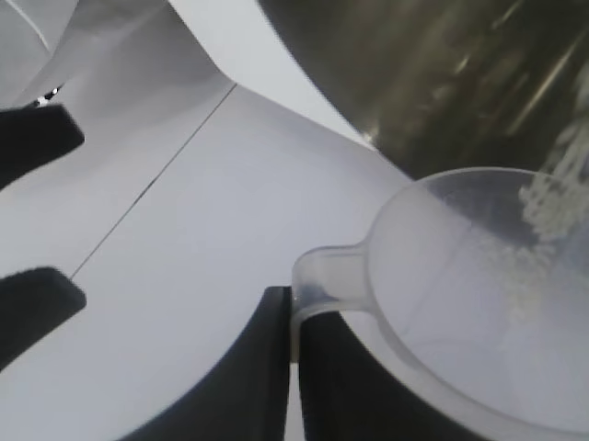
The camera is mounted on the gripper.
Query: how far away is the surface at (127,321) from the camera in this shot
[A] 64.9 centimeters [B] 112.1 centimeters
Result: [A] 64.9 centimeters
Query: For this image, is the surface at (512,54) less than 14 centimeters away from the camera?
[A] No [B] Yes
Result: [A] No
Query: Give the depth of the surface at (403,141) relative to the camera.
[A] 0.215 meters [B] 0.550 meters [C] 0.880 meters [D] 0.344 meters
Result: [A] 0.215 meters
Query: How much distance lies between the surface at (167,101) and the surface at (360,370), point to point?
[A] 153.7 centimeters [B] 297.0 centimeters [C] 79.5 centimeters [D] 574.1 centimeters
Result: [C] 79.5 centimeters
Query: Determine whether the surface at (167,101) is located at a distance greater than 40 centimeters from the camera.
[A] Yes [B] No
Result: [A] Yes
